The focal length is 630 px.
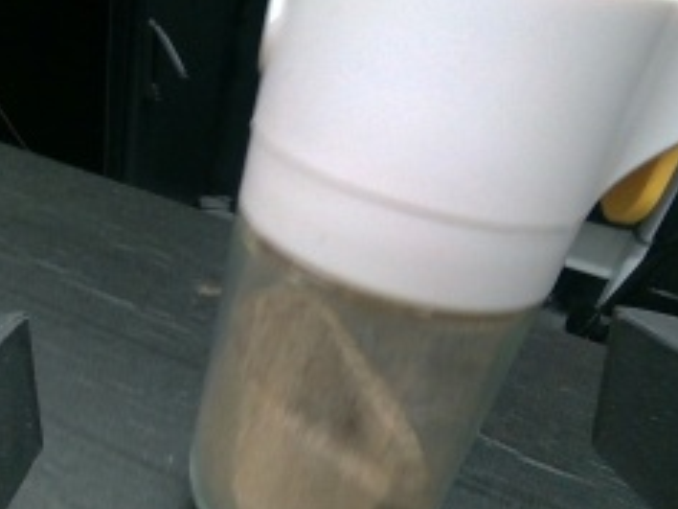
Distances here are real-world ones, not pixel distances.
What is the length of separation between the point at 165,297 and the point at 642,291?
77.8 cm

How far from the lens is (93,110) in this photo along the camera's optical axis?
161.1 centimetres

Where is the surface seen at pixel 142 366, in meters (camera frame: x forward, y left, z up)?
(0.247, 0.081, -0.046)

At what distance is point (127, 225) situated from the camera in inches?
13.90

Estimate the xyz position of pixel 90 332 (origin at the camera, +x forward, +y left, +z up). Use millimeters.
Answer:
(258, 108, -33)

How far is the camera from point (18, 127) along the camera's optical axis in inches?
61.80

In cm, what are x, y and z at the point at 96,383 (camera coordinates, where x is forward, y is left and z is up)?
(23.1, 9.4, -5.0)

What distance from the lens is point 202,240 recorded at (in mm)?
360

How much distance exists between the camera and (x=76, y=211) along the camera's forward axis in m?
0.351

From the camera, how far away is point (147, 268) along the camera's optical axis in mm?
316

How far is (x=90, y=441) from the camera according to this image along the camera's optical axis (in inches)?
8.06

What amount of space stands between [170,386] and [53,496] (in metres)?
0.068

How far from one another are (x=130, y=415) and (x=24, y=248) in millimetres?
131

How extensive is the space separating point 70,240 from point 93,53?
140.2cm

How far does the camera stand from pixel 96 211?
0.358m

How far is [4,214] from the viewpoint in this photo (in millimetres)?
326
